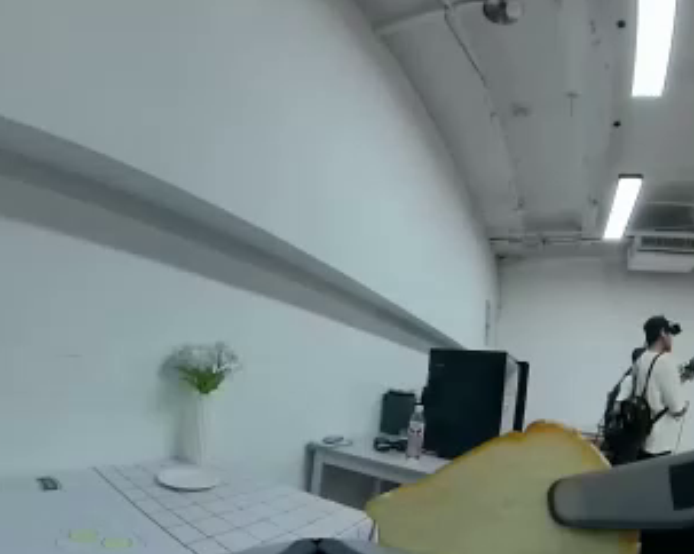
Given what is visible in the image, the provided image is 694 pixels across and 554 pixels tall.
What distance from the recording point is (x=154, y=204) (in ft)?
2.94

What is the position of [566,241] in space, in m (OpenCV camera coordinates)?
(2.973, -0.608, 4.471)

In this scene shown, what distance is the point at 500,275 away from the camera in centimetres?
517.4

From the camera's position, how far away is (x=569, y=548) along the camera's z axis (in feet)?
0.39

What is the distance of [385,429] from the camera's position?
6.248 ft

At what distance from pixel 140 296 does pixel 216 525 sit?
617mm

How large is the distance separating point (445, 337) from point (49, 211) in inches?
100.99

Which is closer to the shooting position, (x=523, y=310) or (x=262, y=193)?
(x=262, y=193)

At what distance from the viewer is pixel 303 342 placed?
138.8 centimetres

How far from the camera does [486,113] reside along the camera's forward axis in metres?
2.69

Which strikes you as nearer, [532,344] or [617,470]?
[617,470]

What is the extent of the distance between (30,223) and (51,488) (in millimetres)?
580

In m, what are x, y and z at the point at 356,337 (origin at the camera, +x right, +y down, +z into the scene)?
(0.048, 0.306, 1.750)

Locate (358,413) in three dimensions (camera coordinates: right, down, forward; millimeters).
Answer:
(67, 711, 1718)

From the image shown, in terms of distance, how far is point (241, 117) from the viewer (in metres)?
1.00

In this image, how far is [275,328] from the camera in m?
1.26

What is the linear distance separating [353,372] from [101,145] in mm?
1423

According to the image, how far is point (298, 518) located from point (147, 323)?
63.2 cm

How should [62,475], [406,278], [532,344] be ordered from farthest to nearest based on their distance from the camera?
[532,344]
[406,278]
[62,475]

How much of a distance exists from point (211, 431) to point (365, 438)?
0.94 metres

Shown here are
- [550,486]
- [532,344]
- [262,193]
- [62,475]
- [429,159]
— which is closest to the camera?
[550,486]

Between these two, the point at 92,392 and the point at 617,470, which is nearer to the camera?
the point at 617,470

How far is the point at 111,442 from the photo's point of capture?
684mm
